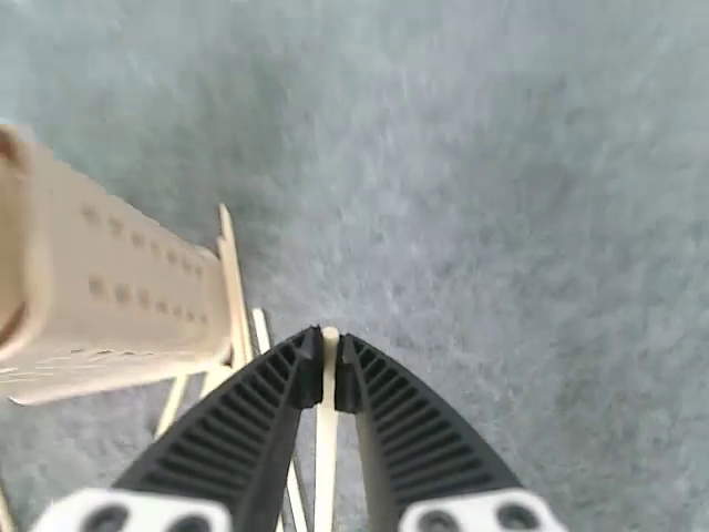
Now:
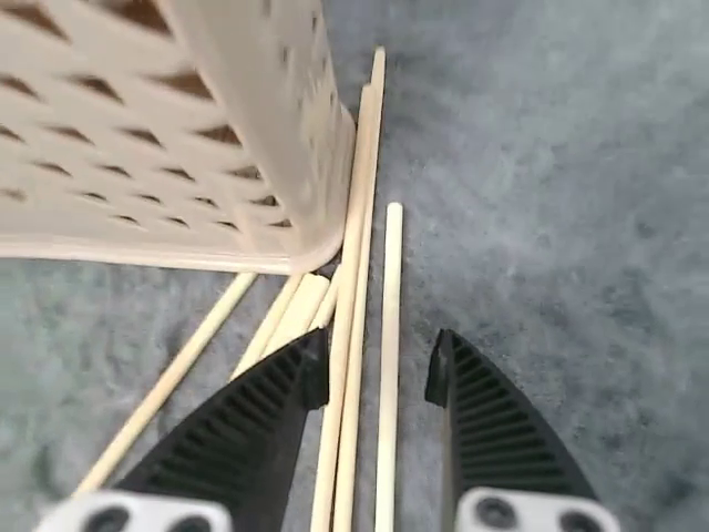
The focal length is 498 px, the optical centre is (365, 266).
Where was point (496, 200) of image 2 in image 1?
[316, 290]
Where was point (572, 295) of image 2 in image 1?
[368, 337]
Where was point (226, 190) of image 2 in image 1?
[152, 361]
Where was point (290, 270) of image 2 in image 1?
[208, 366]
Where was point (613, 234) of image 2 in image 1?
[383, 295]
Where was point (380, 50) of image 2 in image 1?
[225, 209]
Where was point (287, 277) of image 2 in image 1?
[206, 371]
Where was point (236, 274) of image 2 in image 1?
[174, 379]
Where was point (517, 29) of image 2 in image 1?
[306, 174]
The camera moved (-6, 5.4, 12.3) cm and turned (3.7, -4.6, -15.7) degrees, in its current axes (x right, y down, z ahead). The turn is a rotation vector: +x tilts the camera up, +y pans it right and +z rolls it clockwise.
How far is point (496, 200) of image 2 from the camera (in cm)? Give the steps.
In image 1: (316, 290)
Lens distortion: small
Without the rotation = (316, 290) rotated by (-3.7, 4.6, 15.7) degrees = (346, 313)
Parallax in x = 346 − 496 = -150 px
Pixels from centre = 346 − 365 = -19 px
Depth = (focal length × move right − pixels from centre × move ahead) / parallax = (498 × (-6) − (-19) × 12.3) / (-150) = (-2988 − (-233.7)) / (-150) = -2754.3 / (-150) = 18.4 cm
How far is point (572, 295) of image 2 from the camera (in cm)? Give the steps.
In image 1: (368, 337)
Lens distortion: small
Without the rotation = (368, 337) rotated by (-3.7, 4.6, 15.7) degrees = (384, 374)
Parallax in x = 384 − 572 = -188 px
Pixels from centre = 384 − 365 = 19 px
Depth = (focal length × move right − pixels from centre × move ahead) / parallax = (498 × (-6) − 19 × 12.3) / (-188) = (-2988 − 233.7) / (-188) = -3221.7 / (-188) = 17.1 cm
